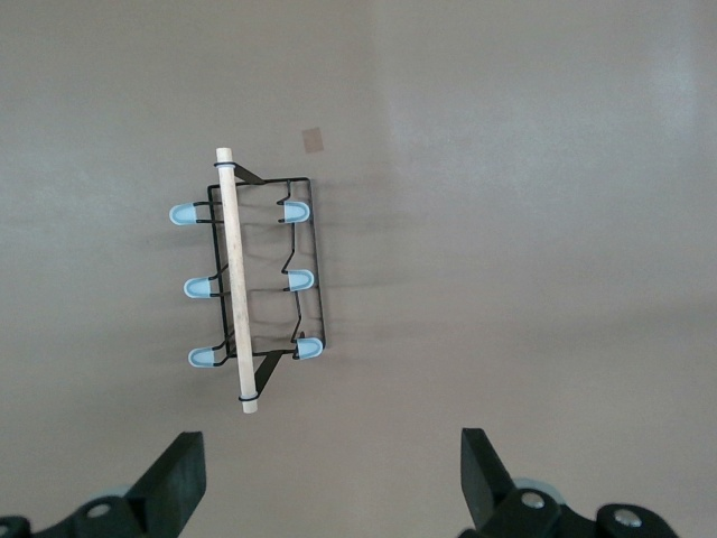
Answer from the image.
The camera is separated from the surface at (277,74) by 22 inches.
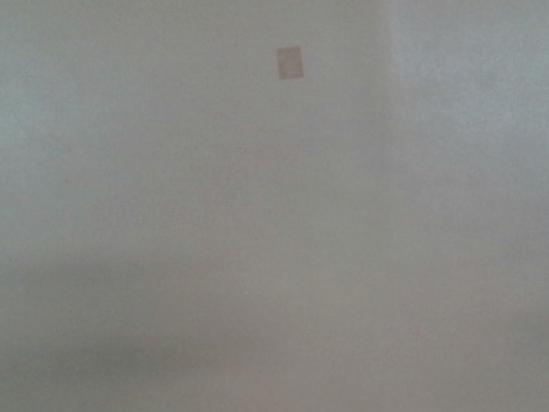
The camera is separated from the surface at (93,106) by 23 inches.
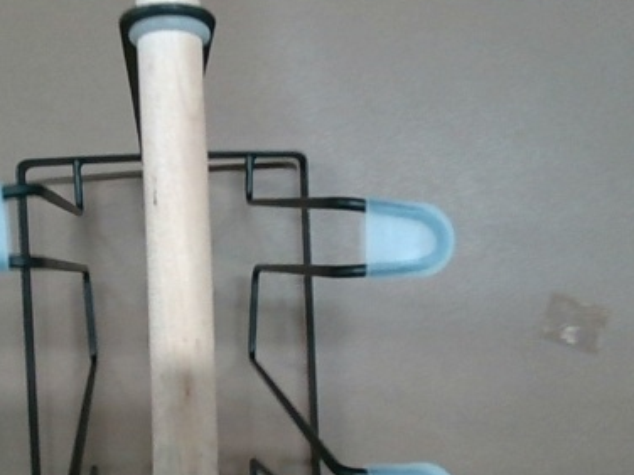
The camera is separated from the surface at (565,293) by 13 inches.
